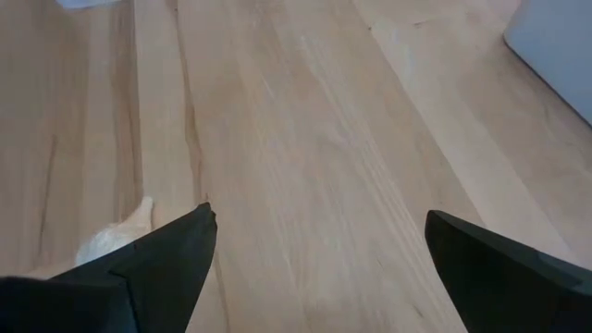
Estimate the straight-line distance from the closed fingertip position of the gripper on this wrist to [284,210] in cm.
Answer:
11.3

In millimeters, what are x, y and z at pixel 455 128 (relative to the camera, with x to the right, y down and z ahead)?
(134, -34, 251)

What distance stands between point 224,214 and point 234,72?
0.141m

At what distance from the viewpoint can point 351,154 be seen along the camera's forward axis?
241 millimetres

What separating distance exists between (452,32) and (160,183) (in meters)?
0.315

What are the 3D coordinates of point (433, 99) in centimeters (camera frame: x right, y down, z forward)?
(12.2, -6.1, 26.6)

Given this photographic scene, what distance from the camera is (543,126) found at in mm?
250

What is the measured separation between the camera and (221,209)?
0.221 meters

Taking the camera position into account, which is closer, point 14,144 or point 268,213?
point 268,213

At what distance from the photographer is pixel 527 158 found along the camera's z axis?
0.237 meters

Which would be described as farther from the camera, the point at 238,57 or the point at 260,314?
the point at 238,57

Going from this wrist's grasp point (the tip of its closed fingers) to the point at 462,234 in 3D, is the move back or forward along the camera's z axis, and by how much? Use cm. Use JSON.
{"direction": "back", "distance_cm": 2.2}

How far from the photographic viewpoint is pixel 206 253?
3.75 inches

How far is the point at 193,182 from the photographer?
23.1 centimetres

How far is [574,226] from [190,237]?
0.262 m

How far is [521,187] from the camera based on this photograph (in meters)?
0.225

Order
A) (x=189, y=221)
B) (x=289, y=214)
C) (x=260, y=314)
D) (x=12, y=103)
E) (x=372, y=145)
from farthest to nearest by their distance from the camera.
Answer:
(x=12, y=103) → (x=372, y=145) → (x=289, y=214) → (x=260, y=314) → (x=189, y=221)

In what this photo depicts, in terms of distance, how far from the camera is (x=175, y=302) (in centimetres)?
7.6

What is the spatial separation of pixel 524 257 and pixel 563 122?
0.257 m

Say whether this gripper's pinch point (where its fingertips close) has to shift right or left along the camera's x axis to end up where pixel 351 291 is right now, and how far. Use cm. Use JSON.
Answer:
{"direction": "right", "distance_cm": 2.5}

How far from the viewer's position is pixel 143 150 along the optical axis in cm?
24.6

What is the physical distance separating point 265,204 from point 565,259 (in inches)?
8.23

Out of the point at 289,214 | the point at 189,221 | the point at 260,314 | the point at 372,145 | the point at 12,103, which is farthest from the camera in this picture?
the point at 12,103

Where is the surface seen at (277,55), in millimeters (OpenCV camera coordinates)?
(-19, -111, 294)

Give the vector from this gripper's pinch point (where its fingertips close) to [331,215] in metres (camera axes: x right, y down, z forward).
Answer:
(0.015, 0.015, 0.109)

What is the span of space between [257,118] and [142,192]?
4.27 inches
